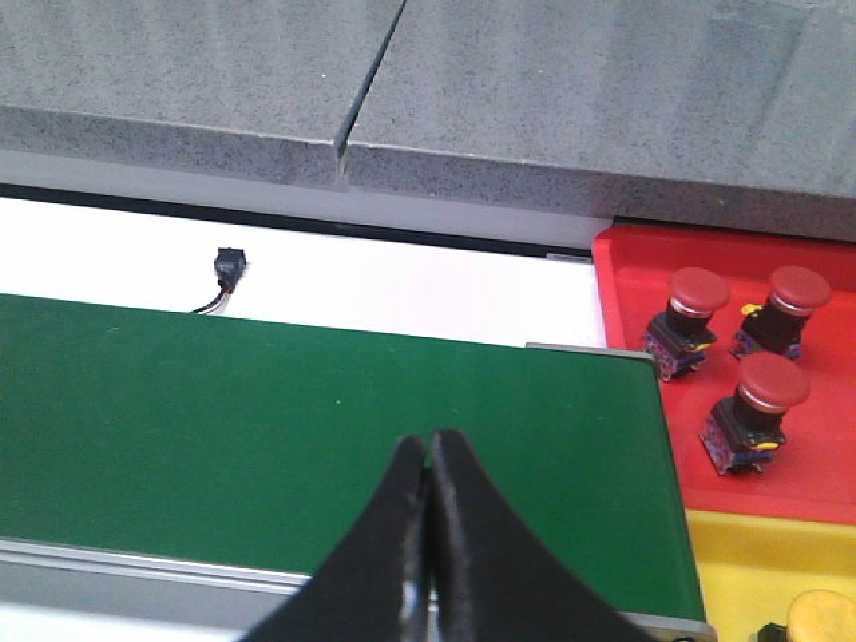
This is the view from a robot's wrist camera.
1. Which half of the photo, left or right, would you crop off to keep the glossy red plastic tray located at (809, 482)?
Left
2. Panning which way, right or left, would carry the red-domed button located at (700, 290) out of view before it ever reaches the centre?
Left
3. In the camera image, which side of the red-domed button located at (700, 290), right or left, is the one nearer the gripper?
Left
